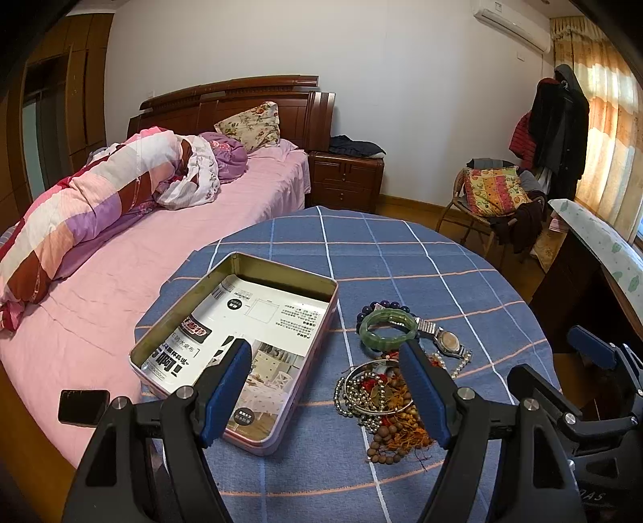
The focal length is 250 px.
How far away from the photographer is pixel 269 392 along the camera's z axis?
0.695ft

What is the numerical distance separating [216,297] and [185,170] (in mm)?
901

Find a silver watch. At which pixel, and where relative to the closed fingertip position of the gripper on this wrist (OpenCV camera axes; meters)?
[448,342], offset (0.152, 0.044, 0.138)

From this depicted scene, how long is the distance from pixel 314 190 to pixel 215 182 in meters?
0.925

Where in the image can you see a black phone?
(83, 406)

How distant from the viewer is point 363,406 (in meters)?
0.201

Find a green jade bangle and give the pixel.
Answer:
(386, 328)

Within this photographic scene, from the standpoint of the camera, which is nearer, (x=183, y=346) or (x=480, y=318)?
(x=183, y=346)

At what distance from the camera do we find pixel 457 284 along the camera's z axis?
0.366 metres

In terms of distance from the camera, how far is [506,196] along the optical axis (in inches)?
43.83

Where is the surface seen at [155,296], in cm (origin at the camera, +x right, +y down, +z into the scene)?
(-38.9, 4.2, 47.7)

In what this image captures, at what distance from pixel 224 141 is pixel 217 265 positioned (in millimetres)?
1144

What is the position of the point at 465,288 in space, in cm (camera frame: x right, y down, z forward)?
(23.2, 1.8, 36.0)

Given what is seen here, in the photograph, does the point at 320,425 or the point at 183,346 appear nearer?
the point at 320,425

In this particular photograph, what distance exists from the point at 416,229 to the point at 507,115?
2.204 meters

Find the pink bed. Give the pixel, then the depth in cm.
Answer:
(121, 262), 54.8 cm

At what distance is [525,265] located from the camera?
5.331 feet

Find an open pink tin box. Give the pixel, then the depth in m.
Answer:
[169,322], 0.218 m

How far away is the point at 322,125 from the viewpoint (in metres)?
1.550

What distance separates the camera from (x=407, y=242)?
0.445 metres

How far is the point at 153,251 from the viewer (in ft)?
1.978

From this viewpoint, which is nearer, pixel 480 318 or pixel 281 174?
pixel 480 318
